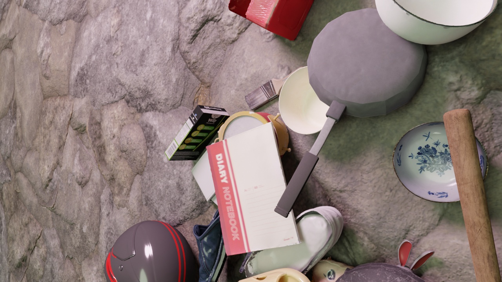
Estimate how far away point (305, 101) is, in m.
0.594
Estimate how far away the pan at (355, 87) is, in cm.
53.3
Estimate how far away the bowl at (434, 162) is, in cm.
50.4
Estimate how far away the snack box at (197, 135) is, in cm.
80.2
